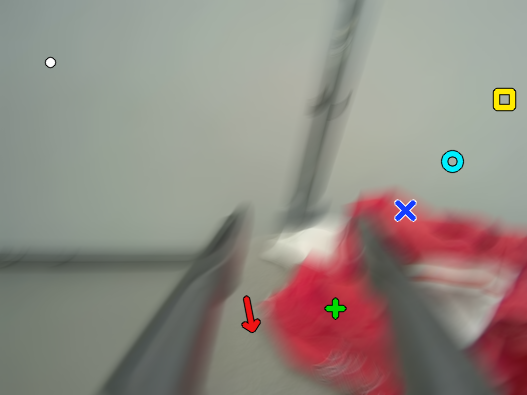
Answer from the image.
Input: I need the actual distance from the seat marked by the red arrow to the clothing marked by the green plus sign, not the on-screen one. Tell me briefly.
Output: ~0.093 m
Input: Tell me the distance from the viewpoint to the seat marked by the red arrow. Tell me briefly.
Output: Around 0.267 m.
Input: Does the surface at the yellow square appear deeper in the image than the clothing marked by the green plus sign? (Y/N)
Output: Y.
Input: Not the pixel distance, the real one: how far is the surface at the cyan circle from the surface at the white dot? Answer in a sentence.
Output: It's about 0.890 m.
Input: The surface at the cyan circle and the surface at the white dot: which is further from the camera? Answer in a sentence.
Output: The more distant is the surface at the cyan circle.
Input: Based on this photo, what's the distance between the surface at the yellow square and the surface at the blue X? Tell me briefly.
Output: roughly 0.641 m
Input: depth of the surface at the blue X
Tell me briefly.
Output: 0.233 m or so.
